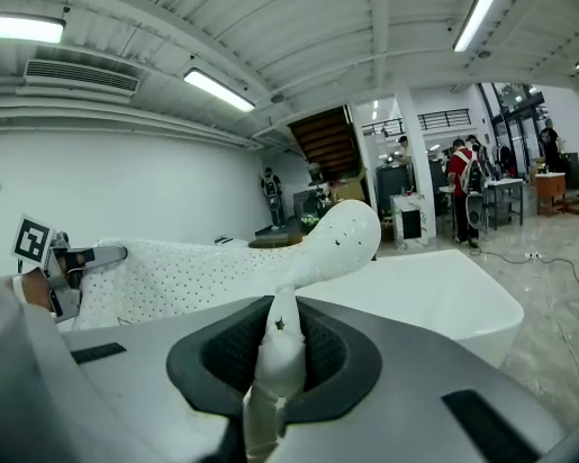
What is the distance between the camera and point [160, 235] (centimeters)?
I'd say 208.4 centimeters.
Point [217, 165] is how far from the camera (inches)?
Estimated at 121.1 inches.
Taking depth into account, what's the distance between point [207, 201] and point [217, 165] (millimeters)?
Approximately 802 millimeters.
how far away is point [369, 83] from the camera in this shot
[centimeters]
Roughly 214.1 centimeters.
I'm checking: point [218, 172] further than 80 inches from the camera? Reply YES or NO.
YES
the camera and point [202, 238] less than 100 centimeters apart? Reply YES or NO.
NO
